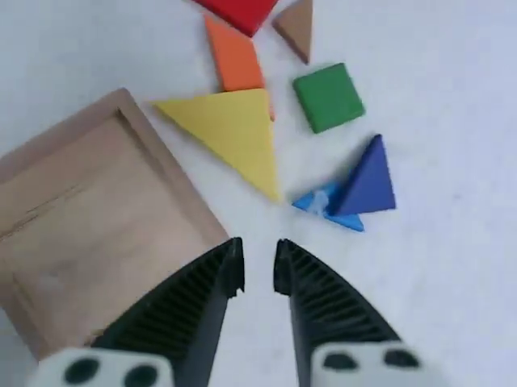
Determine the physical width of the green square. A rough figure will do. I'd put it at 3 cm.
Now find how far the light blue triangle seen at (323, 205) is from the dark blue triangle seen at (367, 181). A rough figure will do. 3 cm or so.
